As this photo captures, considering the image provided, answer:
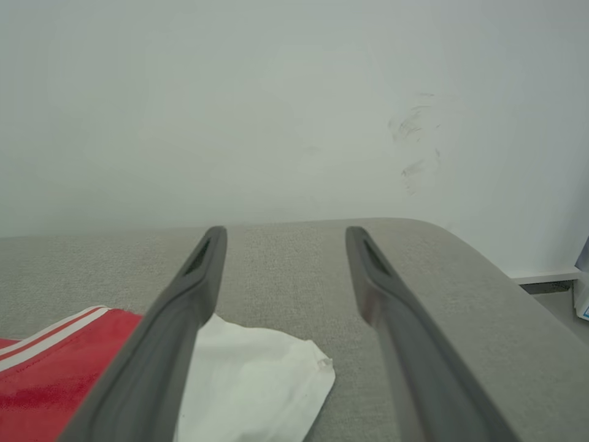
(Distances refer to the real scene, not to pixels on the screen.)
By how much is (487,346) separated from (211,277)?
0.878ft

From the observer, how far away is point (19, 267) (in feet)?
1.082

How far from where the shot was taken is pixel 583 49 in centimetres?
55.5

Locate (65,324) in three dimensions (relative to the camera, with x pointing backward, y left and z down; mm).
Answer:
(-220, 177, 80)

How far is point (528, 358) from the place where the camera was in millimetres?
249

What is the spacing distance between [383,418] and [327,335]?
7.4 cm

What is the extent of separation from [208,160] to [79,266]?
0.301 meters

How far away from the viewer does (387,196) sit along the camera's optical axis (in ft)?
2.109

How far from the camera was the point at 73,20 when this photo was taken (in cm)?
44.5

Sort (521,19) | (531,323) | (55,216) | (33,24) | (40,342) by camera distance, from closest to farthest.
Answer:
(40,342), (531,323), (33,24), (521,19), (55,216)

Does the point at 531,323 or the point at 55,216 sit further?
the point at 55,216

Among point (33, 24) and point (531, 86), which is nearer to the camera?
point (33, 24)

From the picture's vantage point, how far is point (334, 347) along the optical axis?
9.71 inches

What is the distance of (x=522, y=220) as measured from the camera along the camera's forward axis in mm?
718

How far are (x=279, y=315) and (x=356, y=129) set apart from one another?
0.419 meters

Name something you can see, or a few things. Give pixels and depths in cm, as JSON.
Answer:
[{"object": "pale wall", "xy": [197, 92], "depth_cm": 51.2}]

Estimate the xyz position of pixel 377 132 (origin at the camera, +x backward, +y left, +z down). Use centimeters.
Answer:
(-58.1, -16.1, -17.0)

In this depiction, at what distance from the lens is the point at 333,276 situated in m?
0.327
